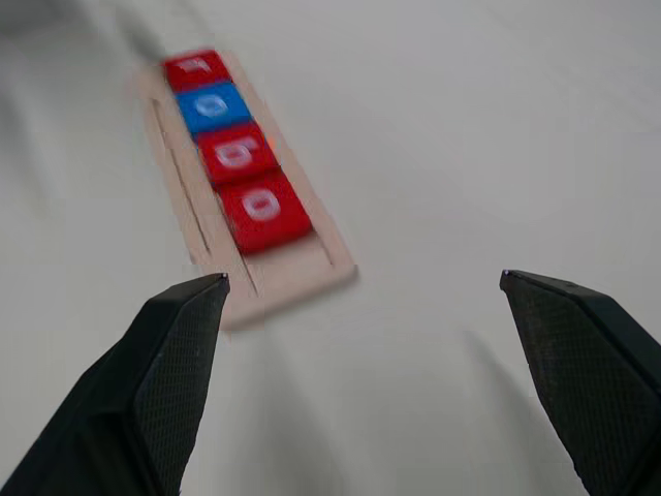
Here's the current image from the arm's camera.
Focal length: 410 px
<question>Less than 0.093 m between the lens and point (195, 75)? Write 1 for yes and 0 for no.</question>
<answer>0</answer>
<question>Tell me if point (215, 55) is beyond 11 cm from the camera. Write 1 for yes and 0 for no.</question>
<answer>1</answer>
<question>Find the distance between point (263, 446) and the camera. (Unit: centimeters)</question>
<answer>13.7 cm</answer>
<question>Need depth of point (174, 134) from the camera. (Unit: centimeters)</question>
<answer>20.2 cm</answer>
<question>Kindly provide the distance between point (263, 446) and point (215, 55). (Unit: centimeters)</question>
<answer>21.0 cm</answer>
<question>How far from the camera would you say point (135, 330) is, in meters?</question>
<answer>0.069 m</answer>
